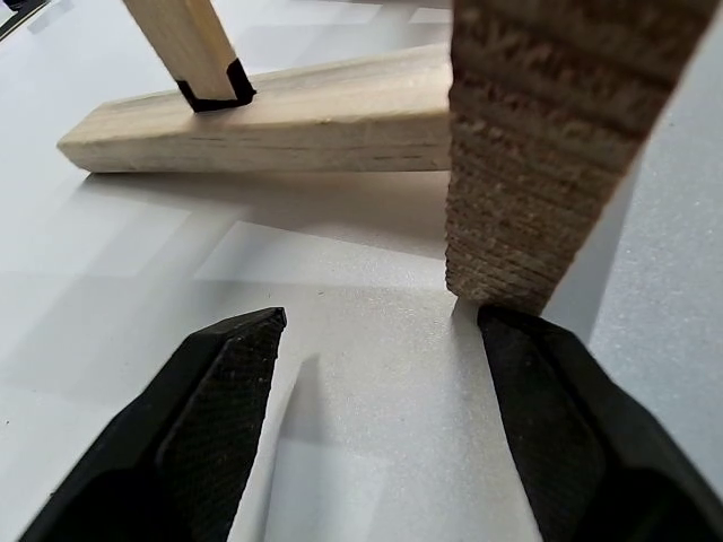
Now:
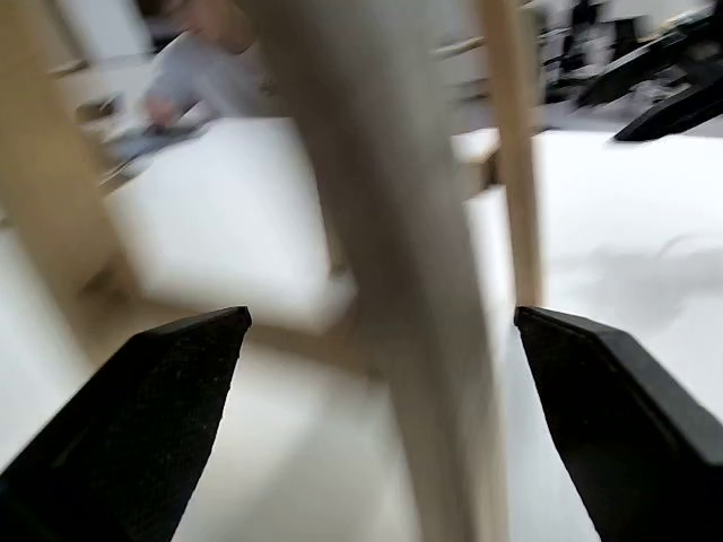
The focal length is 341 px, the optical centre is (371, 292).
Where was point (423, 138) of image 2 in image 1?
moved
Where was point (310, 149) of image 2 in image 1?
moved
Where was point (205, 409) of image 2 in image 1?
on the gripper
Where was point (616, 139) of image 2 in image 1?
out of view
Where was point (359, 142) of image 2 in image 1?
moved
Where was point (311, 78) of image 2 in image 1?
moved
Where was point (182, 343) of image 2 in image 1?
on the gripper
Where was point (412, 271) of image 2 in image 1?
moved
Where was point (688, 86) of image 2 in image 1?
out of view
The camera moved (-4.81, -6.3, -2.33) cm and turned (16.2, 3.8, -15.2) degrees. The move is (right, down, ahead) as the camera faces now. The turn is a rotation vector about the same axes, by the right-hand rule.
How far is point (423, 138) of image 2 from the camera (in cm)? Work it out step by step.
In image 1: it moved, so can't triangulate
Estimated depth ≈ 5.8 cm
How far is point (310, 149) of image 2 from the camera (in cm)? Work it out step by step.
In image 1: it moved, so can't triangulate
Estimated depth ≈ 5.3 cm
